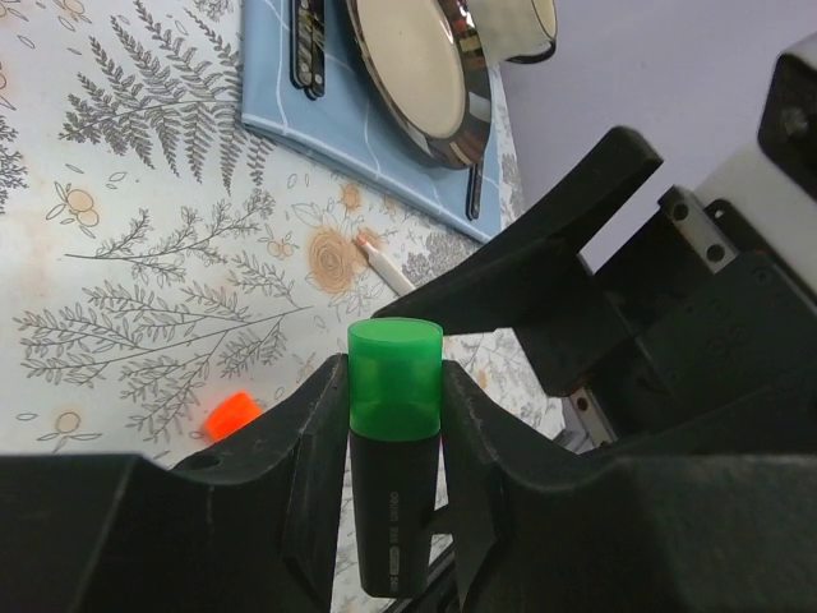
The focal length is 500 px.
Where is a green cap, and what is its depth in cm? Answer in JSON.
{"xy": [397, 381], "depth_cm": 13.2}
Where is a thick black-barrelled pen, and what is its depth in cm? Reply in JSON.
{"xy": [386, 524], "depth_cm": 15.3}
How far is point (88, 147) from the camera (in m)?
0.22
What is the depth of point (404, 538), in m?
0.16
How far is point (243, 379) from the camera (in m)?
0.27
